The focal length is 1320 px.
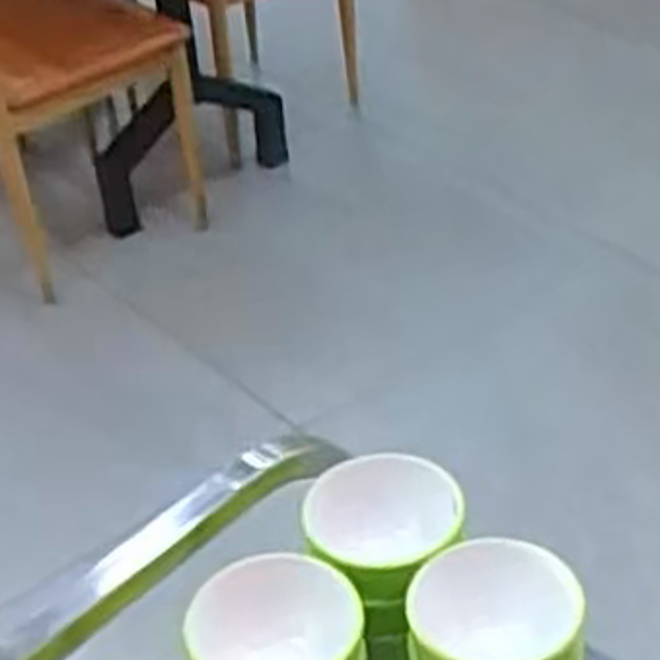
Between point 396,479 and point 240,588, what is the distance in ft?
0.485

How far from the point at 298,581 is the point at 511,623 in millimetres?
142

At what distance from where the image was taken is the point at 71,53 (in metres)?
2.561

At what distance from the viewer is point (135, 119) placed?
2854 millimetres

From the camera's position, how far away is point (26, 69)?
2.614m

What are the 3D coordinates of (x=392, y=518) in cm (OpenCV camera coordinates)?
(4.5, 13.5, 94.0)

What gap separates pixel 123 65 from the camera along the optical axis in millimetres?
2617

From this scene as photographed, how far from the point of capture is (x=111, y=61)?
2642mm

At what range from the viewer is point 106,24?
2600mm

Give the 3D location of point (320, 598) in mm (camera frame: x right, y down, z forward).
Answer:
(-6, 174, 858)

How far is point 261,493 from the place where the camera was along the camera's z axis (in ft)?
3.094

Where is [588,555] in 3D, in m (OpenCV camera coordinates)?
(0.411, 0.359, 2.072)

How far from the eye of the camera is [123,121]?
289.6 cm

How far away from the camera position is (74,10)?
99.93 inches

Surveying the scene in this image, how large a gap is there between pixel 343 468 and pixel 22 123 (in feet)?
6.008
